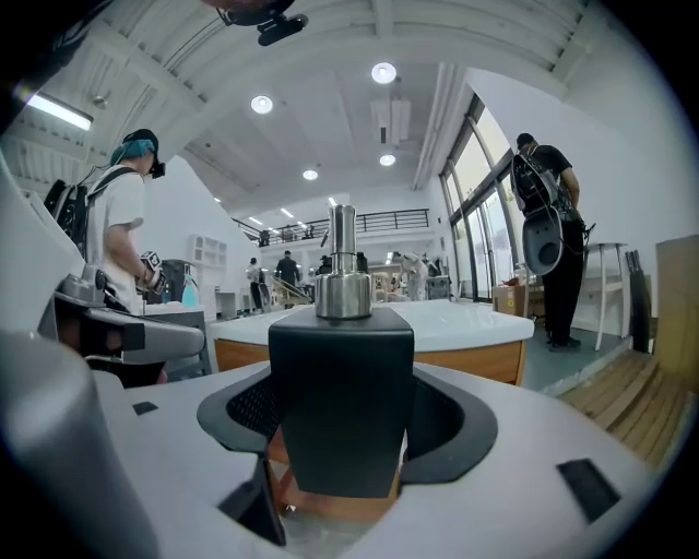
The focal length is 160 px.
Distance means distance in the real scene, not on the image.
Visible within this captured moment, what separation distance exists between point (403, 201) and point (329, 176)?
124.17 inches

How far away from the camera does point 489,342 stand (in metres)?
0.181

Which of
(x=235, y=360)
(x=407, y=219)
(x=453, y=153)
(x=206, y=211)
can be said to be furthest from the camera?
(x=407, y=219)

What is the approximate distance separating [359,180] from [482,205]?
451.7cm

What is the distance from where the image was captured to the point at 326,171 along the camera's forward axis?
19.390ft

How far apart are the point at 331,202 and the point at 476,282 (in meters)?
5.877

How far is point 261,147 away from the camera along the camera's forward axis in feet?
14.394

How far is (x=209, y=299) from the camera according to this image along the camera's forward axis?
2820mm

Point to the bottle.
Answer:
[190,294]

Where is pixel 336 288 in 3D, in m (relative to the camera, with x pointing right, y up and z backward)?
(-0.005, -0.004, -0.092)

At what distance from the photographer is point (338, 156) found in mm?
5130

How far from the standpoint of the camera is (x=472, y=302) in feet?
11.889

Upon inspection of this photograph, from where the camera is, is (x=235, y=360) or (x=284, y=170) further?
(x=284, y=170)

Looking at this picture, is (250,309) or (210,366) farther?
(250,309)

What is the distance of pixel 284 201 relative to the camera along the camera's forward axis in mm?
6373

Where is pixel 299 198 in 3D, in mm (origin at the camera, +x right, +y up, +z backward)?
(-1932, 3448, -6304)

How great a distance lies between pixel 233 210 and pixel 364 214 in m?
6.130

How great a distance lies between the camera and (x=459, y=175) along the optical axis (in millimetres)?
3771
